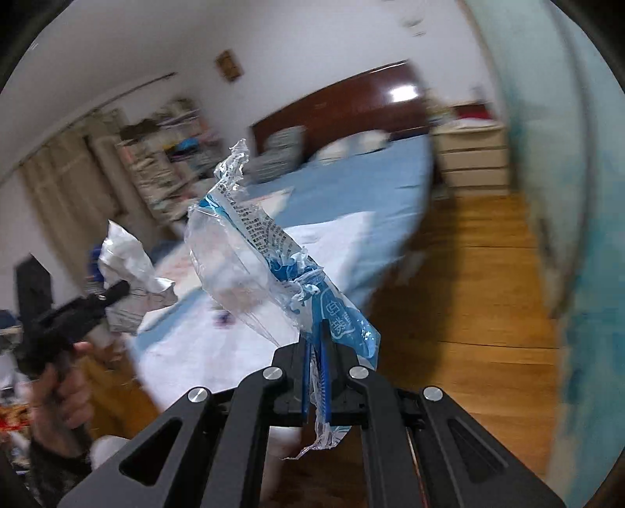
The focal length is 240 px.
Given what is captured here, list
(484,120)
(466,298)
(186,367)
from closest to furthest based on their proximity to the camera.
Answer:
(186,367), (466,298), (484,120)

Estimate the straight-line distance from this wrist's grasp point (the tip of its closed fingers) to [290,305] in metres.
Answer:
0.022

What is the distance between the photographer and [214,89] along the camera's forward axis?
216.3 centimetres

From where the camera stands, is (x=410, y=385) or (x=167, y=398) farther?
(x=410, y=385)

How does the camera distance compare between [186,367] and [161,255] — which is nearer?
[186,367]

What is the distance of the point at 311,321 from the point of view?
12.8cm

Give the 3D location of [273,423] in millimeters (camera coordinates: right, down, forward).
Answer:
(-13, 52, 68)

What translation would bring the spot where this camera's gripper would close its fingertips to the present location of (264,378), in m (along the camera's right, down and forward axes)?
(-0.018, 0.003, -0.051)

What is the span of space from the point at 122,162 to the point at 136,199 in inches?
19.18

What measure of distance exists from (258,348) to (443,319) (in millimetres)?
762

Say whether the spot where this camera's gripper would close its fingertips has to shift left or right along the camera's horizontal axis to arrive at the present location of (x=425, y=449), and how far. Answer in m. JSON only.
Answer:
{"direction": "right", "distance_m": 0.032}

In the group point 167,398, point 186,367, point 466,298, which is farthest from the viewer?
point 466,298

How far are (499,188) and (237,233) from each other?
5.919ft

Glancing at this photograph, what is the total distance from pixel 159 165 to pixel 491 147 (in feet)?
9.916

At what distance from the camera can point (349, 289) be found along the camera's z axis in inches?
19.35

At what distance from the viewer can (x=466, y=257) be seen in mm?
1026

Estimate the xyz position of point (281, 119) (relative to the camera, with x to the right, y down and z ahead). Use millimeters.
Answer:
(-301, -1465, 2030)

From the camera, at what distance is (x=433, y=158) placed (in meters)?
1.181

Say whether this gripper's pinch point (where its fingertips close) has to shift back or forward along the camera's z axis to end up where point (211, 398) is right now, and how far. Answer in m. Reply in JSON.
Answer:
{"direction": "back", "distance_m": 0.062}

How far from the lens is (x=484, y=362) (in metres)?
0.625

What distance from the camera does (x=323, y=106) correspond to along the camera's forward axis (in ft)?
5.709

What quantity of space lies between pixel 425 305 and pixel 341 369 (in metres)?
0.983

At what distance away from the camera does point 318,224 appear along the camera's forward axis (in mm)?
816

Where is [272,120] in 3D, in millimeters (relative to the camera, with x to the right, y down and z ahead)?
(-412, -1515, 2103)

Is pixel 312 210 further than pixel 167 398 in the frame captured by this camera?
Yes

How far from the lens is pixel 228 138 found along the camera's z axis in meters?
2.607

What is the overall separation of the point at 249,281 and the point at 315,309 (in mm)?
41
